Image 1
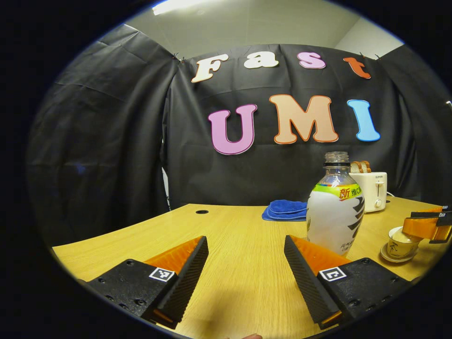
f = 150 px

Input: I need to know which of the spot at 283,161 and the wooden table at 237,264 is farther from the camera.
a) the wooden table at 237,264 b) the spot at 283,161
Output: b
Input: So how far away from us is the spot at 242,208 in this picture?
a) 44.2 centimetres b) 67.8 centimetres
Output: b
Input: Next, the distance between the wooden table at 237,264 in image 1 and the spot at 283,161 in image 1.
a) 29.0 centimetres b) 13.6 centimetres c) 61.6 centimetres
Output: c
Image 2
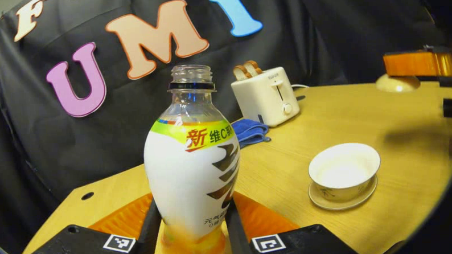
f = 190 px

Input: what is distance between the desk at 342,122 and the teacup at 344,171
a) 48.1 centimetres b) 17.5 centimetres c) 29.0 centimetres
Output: c
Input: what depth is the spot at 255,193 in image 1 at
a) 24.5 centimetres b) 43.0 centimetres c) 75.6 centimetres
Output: c
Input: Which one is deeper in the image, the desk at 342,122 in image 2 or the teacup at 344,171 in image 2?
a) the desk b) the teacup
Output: a
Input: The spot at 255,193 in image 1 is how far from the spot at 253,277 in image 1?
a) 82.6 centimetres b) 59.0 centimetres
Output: b
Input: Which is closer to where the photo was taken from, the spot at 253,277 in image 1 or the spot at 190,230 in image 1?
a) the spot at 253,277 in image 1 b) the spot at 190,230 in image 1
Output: a
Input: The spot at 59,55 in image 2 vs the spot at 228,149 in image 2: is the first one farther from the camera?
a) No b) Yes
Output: b
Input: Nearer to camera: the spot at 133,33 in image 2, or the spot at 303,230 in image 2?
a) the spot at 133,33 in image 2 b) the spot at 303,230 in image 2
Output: b
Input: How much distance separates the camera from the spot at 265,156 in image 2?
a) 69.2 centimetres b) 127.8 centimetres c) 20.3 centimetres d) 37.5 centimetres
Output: d
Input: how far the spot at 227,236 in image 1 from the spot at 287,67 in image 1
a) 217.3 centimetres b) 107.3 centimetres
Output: b
